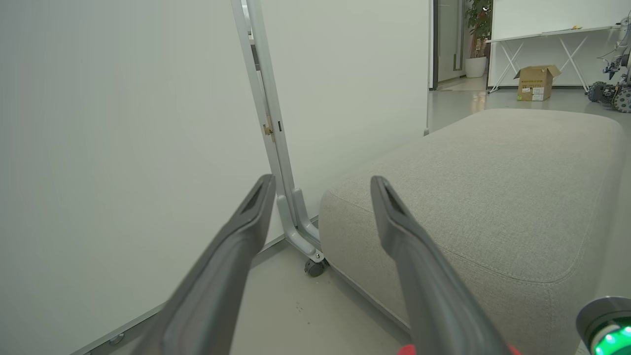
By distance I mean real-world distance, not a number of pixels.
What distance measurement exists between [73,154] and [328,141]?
771 millimetres

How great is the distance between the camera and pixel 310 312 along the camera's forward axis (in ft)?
2.381

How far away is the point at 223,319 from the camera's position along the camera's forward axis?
0.063 meters

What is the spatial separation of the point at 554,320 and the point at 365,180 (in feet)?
1.446

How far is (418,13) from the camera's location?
110.9 cm

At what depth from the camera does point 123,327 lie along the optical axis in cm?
69.0

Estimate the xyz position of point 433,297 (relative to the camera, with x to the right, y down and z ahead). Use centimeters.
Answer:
(3.2, 3.0, 6.3)

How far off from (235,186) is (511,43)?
13.598ft

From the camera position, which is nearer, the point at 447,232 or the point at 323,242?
the point at 447,232

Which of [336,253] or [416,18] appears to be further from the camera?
[416,18]

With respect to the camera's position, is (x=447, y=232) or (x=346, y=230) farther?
(x=346, y=230)

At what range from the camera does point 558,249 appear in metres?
0.358

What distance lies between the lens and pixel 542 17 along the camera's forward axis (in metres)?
2.668

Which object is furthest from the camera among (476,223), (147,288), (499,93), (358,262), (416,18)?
(499,93)

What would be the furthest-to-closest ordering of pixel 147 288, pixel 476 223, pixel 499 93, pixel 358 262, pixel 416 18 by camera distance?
pixel 499 93 → pixel 416 18 → pixel 147 288 → pixel 358 262 → pixel 476 223

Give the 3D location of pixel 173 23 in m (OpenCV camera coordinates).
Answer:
(-0.360, -0.415, 0.579)

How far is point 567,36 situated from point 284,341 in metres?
4.210

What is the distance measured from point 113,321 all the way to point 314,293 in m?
0.603

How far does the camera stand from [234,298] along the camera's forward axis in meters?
0.071

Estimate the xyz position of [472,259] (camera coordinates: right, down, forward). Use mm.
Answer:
(262, 119, 394)

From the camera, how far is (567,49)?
2603 millimetres

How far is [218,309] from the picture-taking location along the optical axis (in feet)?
0.201

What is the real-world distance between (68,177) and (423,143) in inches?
39.09
